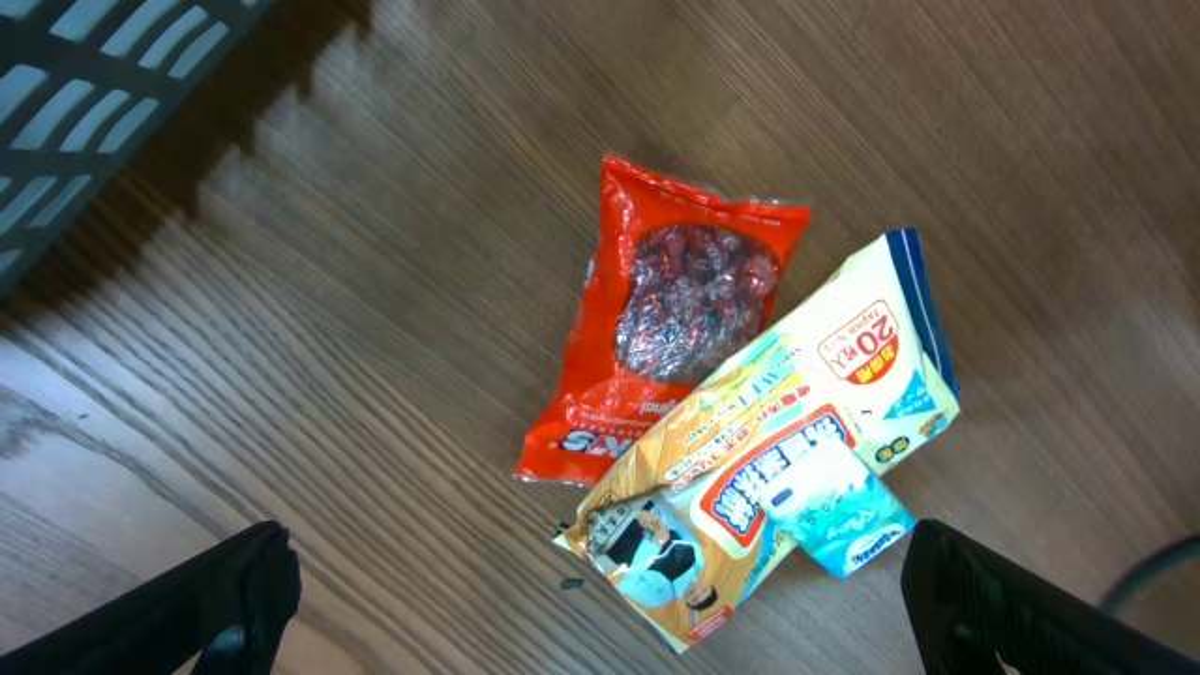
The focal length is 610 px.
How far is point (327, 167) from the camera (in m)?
0.27
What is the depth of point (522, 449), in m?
0.32
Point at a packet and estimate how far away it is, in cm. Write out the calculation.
Position in the image: (818, 409)
Edges: (630, 603), (944, 339)
Span in the image = sqrt((944 - 630)^2 + (603 - 339)^2) = 410 px
Physical span: about 20.4 cm
Distance from the camera = focal length * physical span / span in the image = 610 * 20.4 / 410 = 30.4 cm
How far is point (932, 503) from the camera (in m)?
0.37
